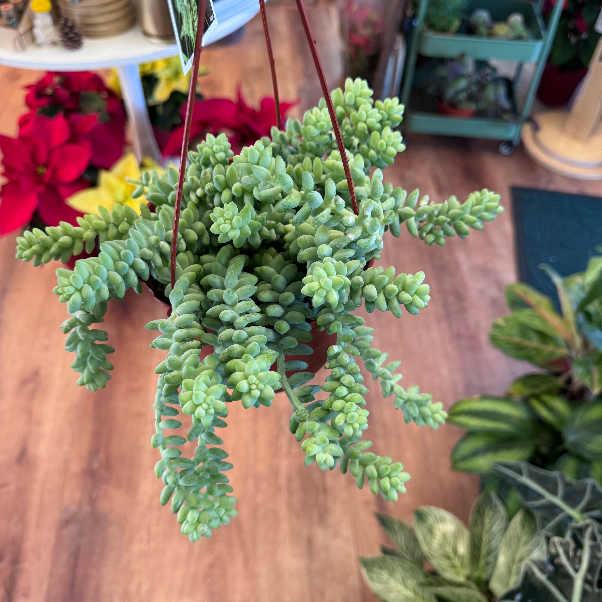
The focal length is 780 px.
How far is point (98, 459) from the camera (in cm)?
164.9
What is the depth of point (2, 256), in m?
1.992
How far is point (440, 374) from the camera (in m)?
1.828
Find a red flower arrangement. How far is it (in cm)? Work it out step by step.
Location: (227, 121)
Opposite edges: (161, 149), (296, 103)
Apparent size = √((296 − 161)² + (149 − 103)²) = 143 px
Real size ≈ 28.0 cm
Depth = focal length × real size ÷ apparent size = 780 × 28.0 ÷ 143 = 152.7 cm
